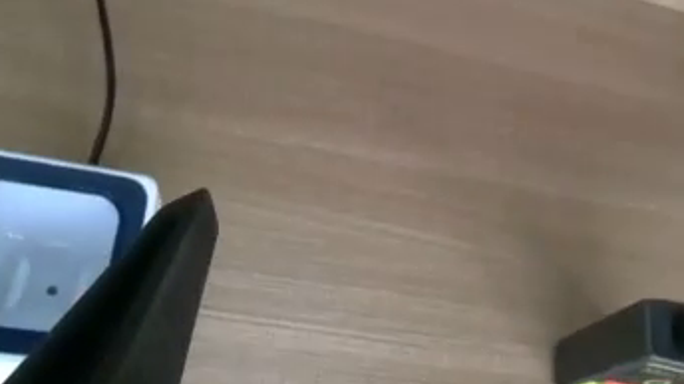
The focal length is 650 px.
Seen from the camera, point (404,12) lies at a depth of 21.2 inches.
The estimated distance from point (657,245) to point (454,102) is 7.5 inches.
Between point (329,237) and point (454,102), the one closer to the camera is point (329,237).
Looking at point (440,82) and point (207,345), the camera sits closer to point (207,345).
